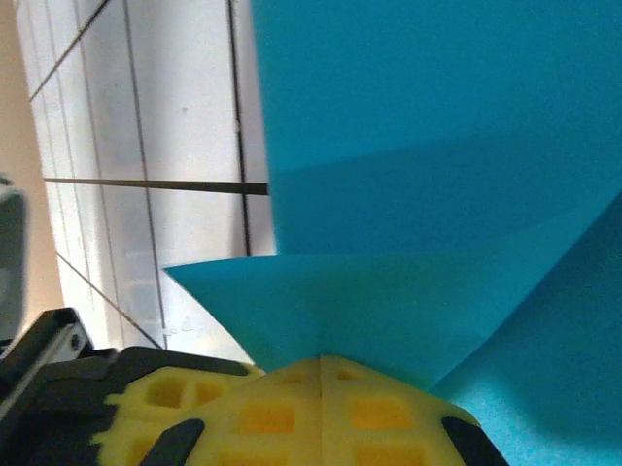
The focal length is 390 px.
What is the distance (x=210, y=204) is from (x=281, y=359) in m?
0.075

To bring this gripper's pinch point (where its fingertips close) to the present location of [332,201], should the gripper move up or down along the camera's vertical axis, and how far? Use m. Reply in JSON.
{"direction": "up", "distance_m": 0.044}

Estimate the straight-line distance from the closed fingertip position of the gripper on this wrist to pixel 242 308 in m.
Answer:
0.031

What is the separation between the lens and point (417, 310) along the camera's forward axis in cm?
7.3

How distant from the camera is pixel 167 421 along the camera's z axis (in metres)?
0.094

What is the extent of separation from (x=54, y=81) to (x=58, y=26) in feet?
0.209

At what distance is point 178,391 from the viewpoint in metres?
0.110

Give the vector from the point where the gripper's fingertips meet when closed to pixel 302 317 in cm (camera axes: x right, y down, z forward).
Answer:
(-0.4, -1.5, 0.0)

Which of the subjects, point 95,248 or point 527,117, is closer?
point 527,117

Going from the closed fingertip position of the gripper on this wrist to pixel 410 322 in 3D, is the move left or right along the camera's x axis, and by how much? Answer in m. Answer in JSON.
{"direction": "right", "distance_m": 0.017}

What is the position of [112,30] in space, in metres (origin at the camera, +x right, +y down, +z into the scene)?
(-0.110, -0.114, 0.210)

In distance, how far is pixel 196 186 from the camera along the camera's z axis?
160 millimetres

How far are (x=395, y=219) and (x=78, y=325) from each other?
4.76 inches

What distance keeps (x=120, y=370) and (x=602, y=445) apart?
0.114 m

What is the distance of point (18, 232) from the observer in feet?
0.299

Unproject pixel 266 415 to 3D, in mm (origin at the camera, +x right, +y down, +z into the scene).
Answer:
(-8, 33, 72)

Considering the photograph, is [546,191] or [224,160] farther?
[224,160]

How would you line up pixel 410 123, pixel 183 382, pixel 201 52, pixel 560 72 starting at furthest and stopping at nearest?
pixel 201 52
pixel 183 382
pixel 410 123
pixel 560 72

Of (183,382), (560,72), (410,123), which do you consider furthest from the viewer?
(183,382)

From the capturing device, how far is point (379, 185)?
0.088 m

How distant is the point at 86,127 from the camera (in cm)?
28.8

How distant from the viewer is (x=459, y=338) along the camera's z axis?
0.071 m

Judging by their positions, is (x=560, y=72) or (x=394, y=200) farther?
(x=394, y=200)

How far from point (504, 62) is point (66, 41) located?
341 mm

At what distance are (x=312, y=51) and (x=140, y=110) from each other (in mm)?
134

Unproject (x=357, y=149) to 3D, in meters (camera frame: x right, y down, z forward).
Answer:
(0.011, -0.021, 0.091)

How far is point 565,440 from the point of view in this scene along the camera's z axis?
0.066m
